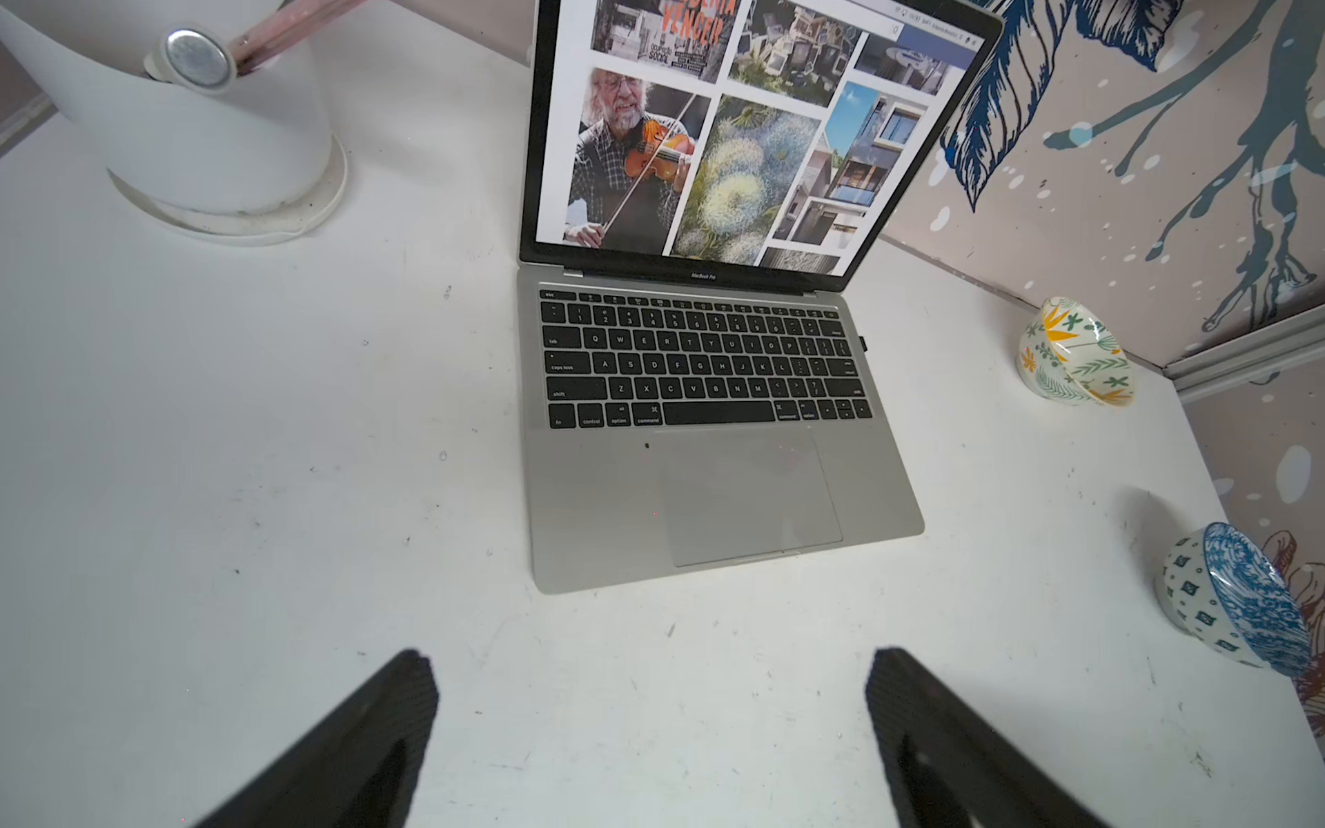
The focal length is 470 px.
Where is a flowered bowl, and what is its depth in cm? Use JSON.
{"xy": [1083, 346], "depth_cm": 50.4}
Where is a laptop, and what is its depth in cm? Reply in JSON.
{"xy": [733, 127], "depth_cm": 31.0}
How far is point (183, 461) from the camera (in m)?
0.236
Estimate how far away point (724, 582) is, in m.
0.306
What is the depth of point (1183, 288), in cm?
57.2
